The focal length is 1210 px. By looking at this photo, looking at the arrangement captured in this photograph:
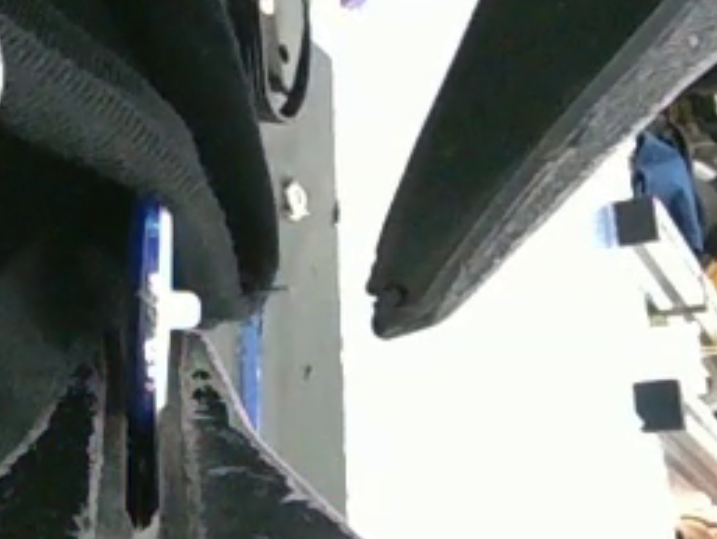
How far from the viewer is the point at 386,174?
1.396 feet

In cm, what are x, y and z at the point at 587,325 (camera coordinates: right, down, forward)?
(11.5, 2.8, 65.4)

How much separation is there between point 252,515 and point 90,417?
0.087 feet

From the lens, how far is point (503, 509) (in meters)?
0.48

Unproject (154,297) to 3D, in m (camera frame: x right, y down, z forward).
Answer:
(-0.021, 0.003, 0.119)

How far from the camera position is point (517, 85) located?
0.474ft

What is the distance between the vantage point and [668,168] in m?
1.43

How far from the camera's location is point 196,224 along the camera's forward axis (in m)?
0.13

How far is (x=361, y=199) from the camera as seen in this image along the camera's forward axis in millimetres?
398

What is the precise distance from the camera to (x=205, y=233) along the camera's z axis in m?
0.13

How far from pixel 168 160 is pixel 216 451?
0.03 meters

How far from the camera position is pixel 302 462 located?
1.065 feet

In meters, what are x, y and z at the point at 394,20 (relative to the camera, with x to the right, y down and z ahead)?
(0.012, -0.095, 0.463)

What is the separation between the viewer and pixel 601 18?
0.453 feet
